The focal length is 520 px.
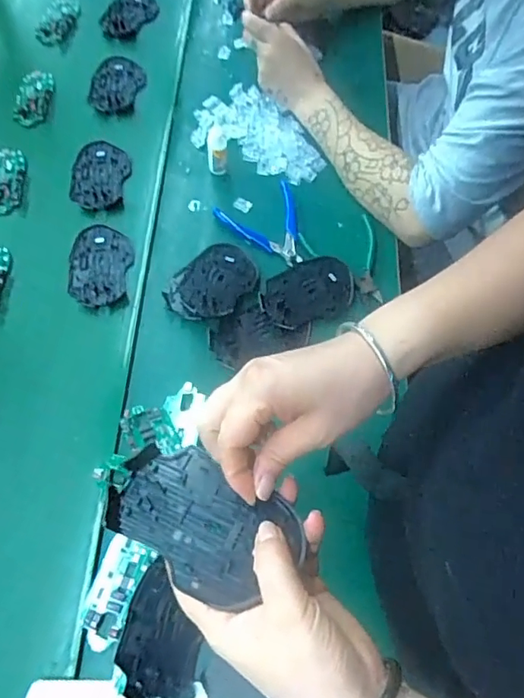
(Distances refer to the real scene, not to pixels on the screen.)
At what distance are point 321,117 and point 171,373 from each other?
0.38 meters

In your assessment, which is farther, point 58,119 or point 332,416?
point 58,119

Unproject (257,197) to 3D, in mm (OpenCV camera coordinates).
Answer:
(-6, -192, 657)

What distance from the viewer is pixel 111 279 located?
0.61 m

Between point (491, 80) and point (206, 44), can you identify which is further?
point (206, 44)

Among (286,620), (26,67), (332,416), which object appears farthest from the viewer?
(26,67)

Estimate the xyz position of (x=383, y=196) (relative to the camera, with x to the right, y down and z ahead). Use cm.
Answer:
(14.5, -18.2, 62.0)

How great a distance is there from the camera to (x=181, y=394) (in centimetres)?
53.3

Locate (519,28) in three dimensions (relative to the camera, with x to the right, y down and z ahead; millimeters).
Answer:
(260, -324, 524)

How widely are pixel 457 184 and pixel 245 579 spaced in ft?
1.57

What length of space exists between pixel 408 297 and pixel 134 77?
2.030 feet

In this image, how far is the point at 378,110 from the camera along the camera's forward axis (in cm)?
84.1

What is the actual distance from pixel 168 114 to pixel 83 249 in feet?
0.80

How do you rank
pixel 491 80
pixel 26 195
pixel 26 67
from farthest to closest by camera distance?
pixel 26 67
pixel 26 195
pixel 491 80

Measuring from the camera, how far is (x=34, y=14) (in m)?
0.80

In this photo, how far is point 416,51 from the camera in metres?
1.08

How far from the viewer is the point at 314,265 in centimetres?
60.5

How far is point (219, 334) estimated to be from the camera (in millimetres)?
572

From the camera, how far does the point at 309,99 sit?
2.223ft

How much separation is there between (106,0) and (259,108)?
0.34m

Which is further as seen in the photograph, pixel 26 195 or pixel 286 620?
pixel 26 195

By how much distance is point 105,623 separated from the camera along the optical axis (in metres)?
0.45

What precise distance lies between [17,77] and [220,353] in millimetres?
532
